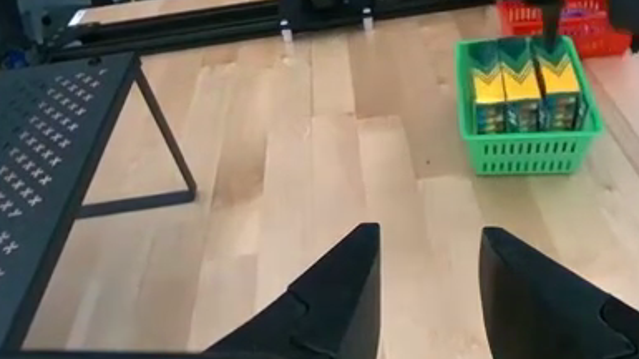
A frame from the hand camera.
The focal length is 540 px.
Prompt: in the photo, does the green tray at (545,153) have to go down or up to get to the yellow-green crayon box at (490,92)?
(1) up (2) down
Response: (1) up

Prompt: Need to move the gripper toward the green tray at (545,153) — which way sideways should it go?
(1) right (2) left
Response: (1) right

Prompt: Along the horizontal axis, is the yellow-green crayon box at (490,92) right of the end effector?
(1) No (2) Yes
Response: (2) Yes

